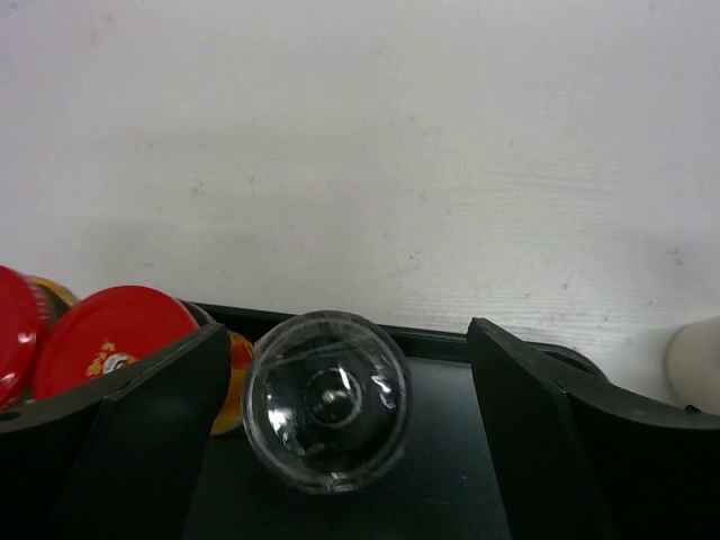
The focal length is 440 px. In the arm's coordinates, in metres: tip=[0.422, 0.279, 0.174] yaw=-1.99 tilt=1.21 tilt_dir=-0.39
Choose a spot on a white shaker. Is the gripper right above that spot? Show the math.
White shaker: at (698, 360)
Spot straight below the gripper: (351, 338)
Gap right in the image ~ 0.179 m
Gap up in the image ~ 0.001 m
Image right, in the arm's axes = (cos(yaw), sin(yaw)) = (cos(-1.99), sin(-1.99)) = (-0.407, -0.913)
Image up, in the arm's axes = (-sin(yaw), cos(yaw)) = (0.913, -0.407)
Move = gap right * image right + gap up * image up = 0.179 * (-0.407, -0.913) + 0.001 * (0.913, -0.407) = (-0.072, -0.164) m
Goal = tip + move = (0.422, 0.279) + (-0.072, -0.164) = (0.350, 0.115) m
Length of the move = sqrt((-0.072)**2 + (-0.164)**2) = 0.179 m
Lined up (within 0.02 m)? 0.179 >= 0.02, so no
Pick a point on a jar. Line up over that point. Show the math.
Jar: at (326, 399)
Spot straight below the gripper: (351, 338)
Gap right in the image ~ -0.009 m
Gap up in the image ~ -0.022 m
Image right, in the arm's axes = (cos(yaw), sin(yaw)) = (cos(-1.99), sin(-1.99)) = (-0.407, -0.913)
Image up, in the arm's axes = (-sin(yaw), cos(yaw)) = (0.913, -0.407)
Move = gap right * image right + gap up * image up = -0.009 * (-0.407, -0.913) + (-0.022) * (0.913, -0.407) = (-0.016, 0.017) m
Goal = tip + move = (0.422, 0.279) + (-0.016, 0.017) = (0.406, 0.296) m
Length of the move = sqrt((-0.016)**2 + 0.017**2) = 0.023 m
Lined up before the move (within 0.02 m)? 0.023 >= 0.02, so no
